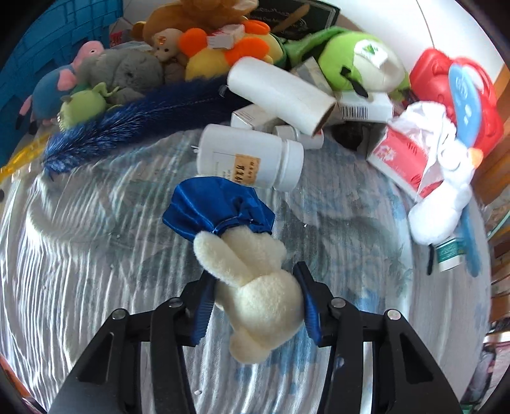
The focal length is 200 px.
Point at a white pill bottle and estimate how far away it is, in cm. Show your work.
Pixel: (247, 157)
Edges: (198, 146), (302, 169)
Size in pixels = sqrt((302 - 198)^2 + (169 - 146)^2) = 107 px
True size ≈ 7.9 cm
Depth = focal length * true size / size in pixels = 200 * 7.9 / 107 = 14.8 cm
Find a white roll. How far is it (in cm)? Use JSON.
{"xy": [266, 85], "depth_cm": 14.8}
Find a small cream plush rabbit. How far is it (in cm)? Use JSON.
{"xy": [261, 298], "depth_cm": 8.0}
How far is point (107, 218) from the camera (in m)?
0.138
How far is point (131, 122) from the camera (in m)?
0.159
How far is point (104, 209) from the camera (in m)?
0.141
